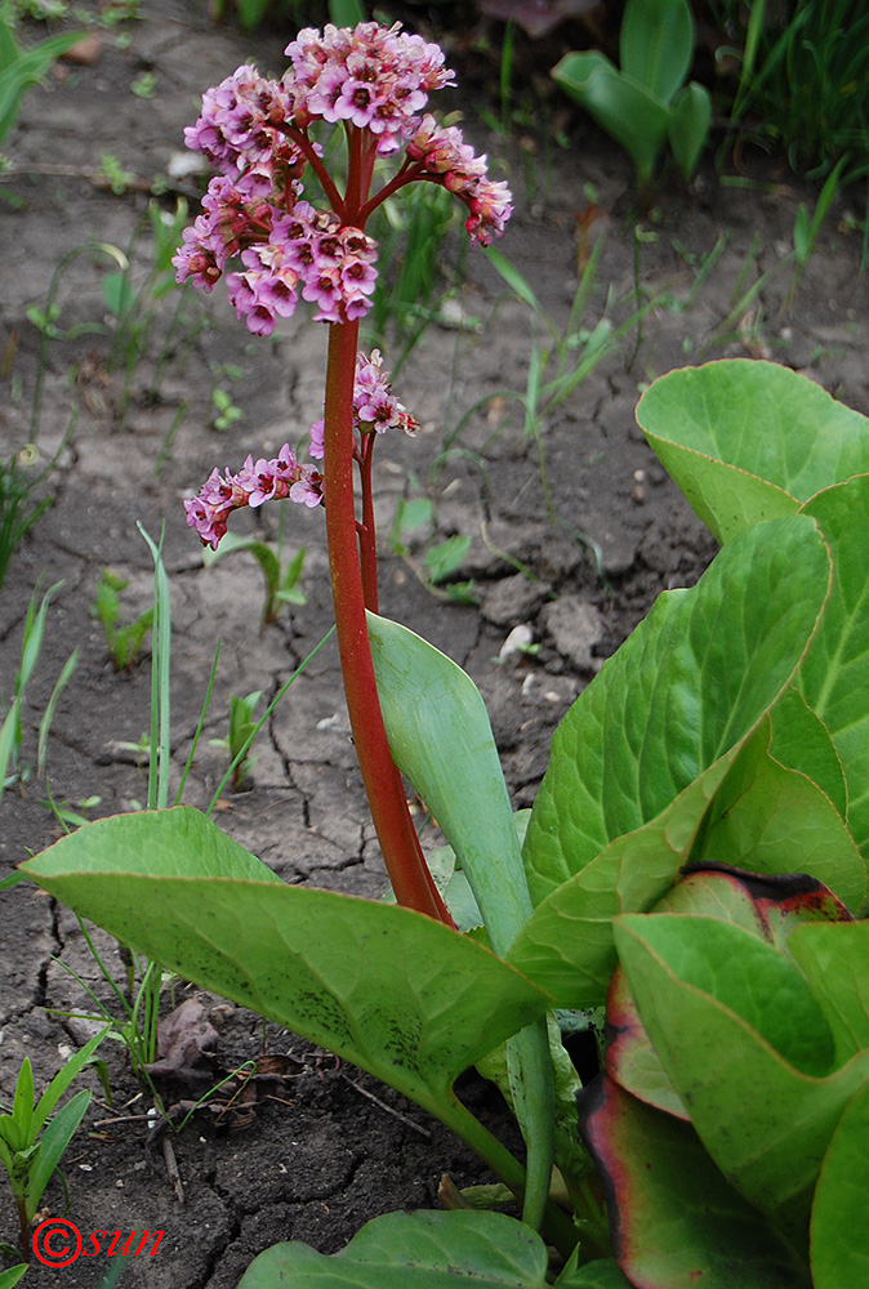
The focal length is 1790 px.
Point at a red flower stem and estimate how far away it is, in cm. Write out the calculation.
Position in the image: (360, 646)
Endpoints: (329, 331), (401, 904)
Size in pixels = √((401 - 329)² + (904 - 331)²) = 578 px
Physical size ≈ 19.3 cm
Depth = focal length × physical size / size in pixels = 1790 × 19.3 / 578 = 59.8 cm
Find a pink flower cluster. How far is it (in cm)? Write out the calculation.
Position in the image: (284, 154)
Endpoints: (209, 290), (433, 45)
Size in pixels = √((433 - 209)² + (290 - 45)²) = 332 px
Physical size ≈ 9.9 cm
Depth = focal length × physical size / size in pixels = 1790 × 9.9 / 332 = 53.4 cm
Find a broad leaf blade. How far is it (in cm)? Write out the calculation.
Position in the image: (294, 949)
Endpoints: (54, 844), (503, 1038)
Size in pixels = √((503 - 54)² + (1038 - 844)²) = 489 px
Physical size ≈ 15.4 cm
Depth = focal length × physical size / size in pixels = 1790 × 15.4 / 489 = 56.4 cm
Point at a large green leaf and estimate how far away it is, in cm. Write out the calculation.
Position in the image: (472, 830)
Endpoints: (405, 629), (539, 1217)
Size in pixels = √((539 - 405)² + (1217 - 629)²) = 603 px
Physical size ≈ 20.3 cm
Depth = focal length × physical size / size in pixels = 1790 × 20.3 / 603 = 60.3 cm
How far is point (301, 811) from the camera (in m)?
0.883
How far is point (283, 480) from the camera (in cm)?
59.3
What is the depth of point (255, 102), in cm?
52.9
